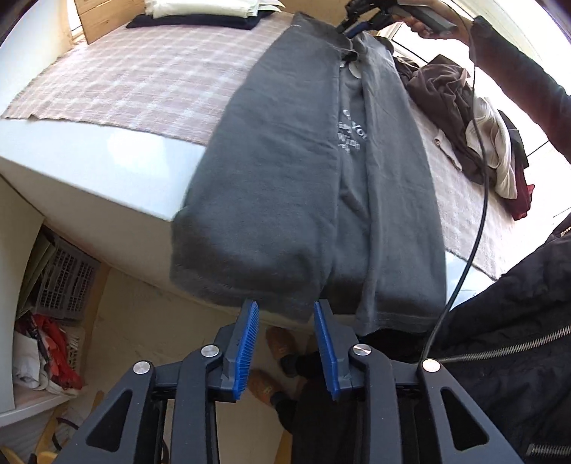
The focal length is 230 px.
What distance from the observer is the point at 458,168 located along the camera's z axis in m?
0.29

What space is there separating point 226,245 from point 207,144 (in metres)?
0.10

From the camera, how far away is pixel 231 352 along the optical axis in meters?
0.07

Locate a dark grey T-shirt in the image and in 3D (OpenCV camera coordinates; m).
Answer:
(289, 170), at (0.003, -0.049, 0.181)

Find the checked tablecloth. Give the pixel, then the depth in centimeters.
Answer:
[138, 75], 19.9 centimeters

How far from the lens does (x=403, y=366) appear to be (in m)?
0.07

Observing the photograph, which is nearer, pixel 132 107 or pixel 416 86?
pixel 132 107

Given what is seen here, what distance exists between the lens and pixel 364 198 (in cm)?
19.2

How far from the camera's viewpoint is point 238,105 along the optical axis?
0.630ft

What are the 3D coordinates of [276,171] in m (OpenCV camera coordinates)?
(-0.007, -0.047, 0.177)

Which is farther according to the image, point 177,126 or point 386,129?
point 386,129

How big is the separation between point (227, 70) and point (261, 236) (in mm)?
224

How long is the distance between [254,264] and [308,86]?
0.22 metres

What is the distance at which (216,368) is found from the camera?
69mm

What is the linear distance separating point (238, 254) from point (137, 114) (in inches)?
7.18

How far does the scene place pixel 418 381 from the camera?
5.9cm

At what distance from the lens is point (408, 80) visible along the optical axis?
0.34 meters

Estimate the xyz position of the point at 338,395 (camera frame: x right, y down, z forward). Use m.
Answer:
(0.018, 0.054, 0.062)

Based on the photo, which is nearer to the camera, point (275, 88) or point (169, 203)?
point (169, 203)
